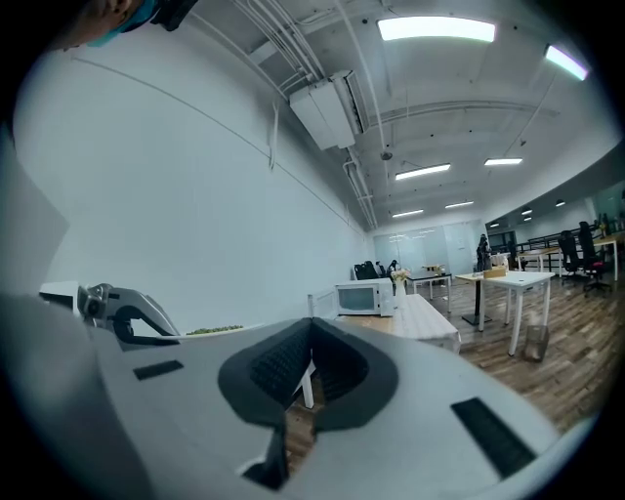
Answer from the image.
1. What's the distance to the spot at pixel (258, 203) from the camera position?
3.3 feet
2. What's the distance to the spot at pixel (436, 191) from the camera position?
14.1 feet
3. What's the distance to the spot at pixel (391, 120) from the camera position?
5.8 feet
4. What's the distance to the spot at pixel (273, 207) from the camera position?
3.8 feet
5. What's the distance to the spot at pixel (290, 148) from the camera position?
5.0 feet
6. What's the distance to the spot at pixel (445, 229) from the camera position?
14.2 feet
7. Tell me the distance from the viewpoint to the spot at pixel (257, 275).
3.0 feet
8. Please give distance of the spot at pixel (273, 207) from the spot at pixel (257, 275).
1.9 feet
